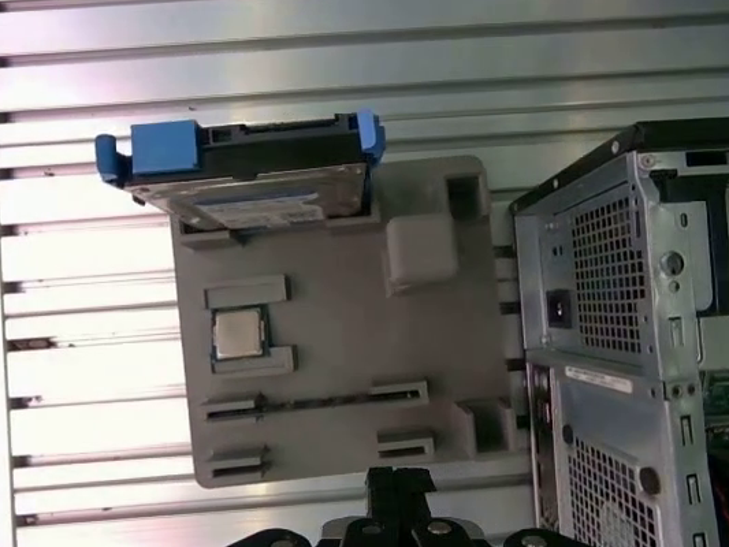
[request] ok so the processor chip near <238, 332> and the disk near <246, 185>, which one is further away from the camera in this shot
[reply] The processor chip, it's more distant.
[request] How far is the spot at pixel <337, 208> from me, looking through this camera? Report lengths in inches.
[reply] I'd say 12.2 in.
[request] What's the distance from my viewpoint to the grey fixture plate near <338, 358>? Report lengths in inches.
[reply] The depth is 14.4 in.
[request] How far away from the viewer does the spot at pixel <408, 380> sit? Report lengths in inches.
[reply] Approximately 14.3 in.
[request] Is the grey holder near <349, 319> nearer than 23 in to the camera or not? True or false?
[reply] true
[request] How much farther from the camera is the spot at pixel <32, 376> than the spot at pixel <331, 121>? Report lengths in inches.
[reply] by 5.5 in
